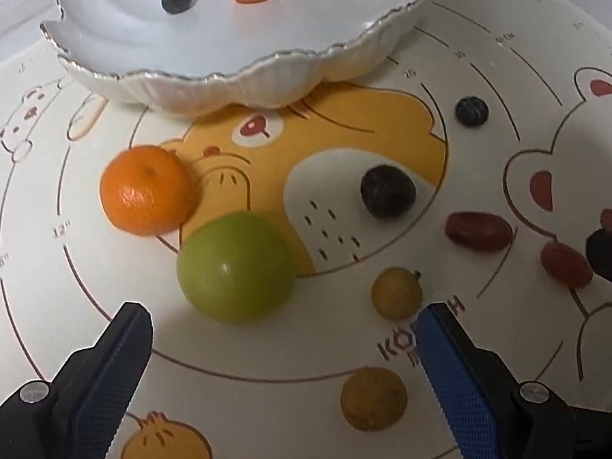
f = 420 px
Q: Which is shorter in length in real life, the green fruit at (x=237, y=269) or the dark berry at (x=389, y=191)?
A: The dark berry.
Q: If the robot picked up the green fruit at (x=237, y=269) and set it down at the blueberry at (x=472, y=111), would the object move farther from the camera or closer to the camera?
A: Farther.
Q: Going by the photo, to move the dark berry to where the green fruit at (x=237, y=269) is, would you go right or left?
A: Left.
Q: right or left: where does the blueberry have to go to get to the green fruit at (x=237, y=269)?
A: Left.
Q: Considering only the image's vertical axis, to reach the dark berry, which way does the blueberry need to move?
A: Down.
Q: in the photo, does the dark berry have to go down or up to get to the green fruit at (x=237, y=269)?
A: Down.
